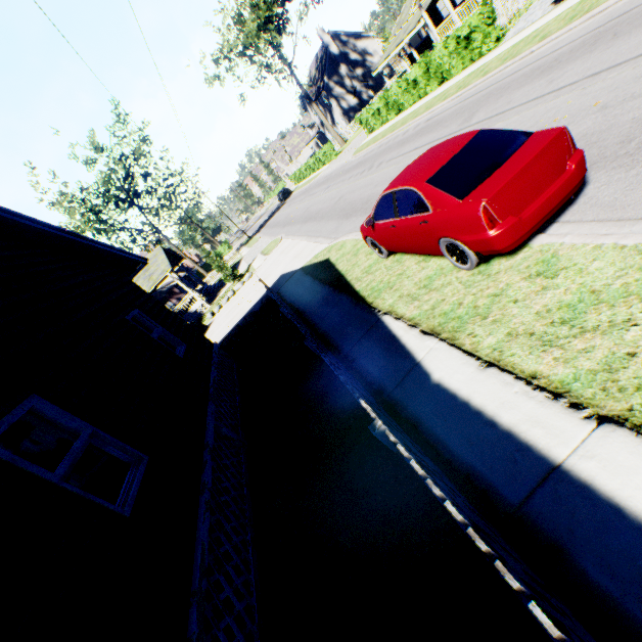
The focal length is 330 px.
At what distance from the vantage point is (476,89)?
44.1 ft

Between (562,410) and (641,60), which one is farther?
(641,60)

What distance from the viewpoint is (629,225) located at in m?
3.93

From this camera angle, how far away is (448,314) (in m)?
5.03

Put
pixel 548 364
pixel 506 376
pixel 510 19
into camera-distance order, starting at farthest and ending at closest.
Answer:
pixel 510 19
pixel 506 376
pixel 548 364

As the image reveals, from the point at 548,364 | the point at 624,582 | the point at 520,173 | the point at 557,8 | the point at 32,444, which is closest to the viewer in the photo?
the point at 624,582

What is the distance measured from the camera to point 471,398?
12.3 feet

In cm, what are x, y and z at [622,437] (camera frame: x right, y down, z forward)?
(237, 91, 255)

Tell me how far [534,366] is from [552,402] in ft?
1.55

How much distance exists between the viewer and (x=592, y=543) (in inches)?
89.6

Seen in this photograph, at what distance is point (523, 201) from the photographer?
4.34 m

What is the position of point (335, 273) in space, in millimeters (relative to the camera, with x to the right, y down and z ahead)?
(480, -1484, 10194)

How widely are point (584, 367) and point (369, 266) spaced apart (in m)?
5.96

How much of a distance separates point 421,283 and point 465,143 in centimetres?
235

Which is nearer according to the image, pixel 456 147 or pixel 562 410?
pixel 562 410

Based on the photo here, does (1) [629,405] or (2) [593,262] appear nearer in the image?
(1) [629,405]

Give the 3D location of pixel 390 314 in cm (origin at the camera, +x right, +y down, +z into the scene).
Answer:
(134, -13, 627)

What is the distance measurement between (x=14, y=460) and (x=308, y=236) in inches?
638

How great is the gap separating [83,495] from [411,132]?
19415mm

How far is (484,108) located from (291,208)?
27.6 metres

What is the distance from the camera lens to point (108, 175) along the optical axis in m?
34.4

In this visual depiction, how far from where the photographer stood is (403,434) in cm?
344

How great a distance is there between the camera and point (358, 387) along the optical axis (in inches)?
164
